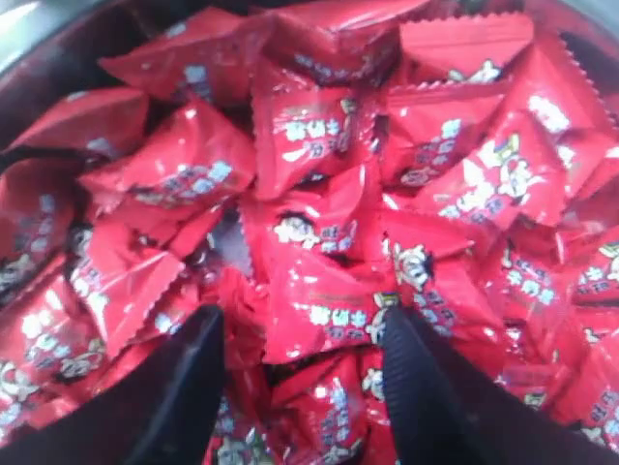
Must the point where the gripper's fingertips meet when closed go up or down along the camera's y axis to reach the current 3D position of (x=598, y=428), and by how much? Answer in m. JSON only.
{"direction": "down", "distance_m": 0.026}

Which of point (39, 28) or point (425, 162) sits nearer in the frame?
point (39, 28)

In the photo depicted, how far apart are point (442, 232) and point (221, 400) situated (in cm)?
6.6

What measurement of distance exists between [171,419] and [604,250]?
12.1cm

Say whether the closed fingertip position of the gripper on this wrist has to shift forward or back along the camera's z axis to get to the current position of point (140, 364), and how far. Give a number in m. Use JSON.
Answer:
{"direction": "back", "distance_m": 0.034}

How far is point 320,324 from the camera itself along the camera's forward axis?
0.115 m

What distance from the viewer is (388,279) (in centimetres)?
11.8

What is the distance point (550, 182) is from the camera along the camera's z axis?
108mm

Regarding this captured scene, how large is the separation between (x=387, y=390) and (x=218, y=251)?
0.182 feet

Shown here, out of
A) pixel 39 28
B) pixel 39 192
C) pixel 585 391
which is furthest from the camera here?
pixel 585 391

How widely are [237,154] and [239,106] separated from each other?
0.011 metres

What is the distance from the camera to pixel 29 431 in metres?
0.121

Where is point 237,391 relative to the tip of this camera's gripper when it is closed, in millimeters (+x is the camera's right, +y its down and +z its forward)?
(-17, 14, 2)

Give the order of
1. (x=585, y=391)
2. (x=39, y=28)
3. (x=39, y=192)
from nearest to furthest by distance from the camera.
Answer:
(x=39, y=28)
(x=39, y=192)
(x=585, y=391)

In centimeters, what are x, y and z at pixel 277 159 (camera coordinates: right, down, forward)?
(-0.8, -1.3, 11.5)

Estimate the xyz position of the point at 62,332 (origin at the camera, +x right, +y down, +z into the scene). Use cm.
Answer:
(-6.1, 3.0, 11.9)

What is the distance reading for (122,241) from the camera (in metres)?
0.119

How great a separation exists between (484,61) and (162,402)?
0.092 meters

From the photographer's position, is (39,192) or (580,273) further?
(580,273)

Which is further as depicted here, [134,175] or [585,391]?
[585,391]

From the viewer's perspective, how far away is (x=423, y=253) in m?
0.105

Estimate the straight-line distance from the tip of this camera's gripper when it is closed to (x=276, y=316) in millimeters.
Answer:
11

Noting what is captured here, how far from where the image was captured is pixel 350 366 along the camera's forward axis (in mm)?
129

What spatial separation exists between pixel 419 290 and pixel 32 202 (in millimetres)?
89

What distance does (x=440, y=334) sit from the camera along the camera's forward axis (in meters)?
0.108

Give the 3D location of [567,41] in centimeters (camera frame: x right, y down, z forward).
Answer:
(5.9, -3.8, 10.9)

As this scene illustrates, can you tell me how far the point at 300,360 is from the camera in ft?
0.425
